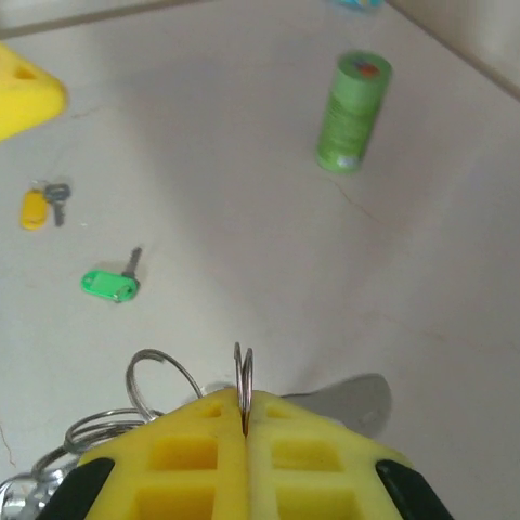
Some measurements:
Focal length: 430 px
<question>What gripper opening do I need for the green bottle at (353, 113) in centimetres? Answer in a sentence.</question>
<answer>Measured across, the green bottle at (353, 113) comes to 4.6 cm.</answer>
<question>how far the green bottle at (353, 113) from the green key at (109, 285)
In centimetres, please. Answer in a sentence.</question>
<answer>The Euclidean distance from the green bottle at (353, 113) to the green key at (109, 285) measures 26.0 cm.</answer>
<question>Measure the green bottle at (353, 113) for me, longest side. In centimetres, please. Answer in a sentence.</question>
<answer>Lengthwise, the green bottle at (353, 113) comes in at around 11.3 cm.</answer>
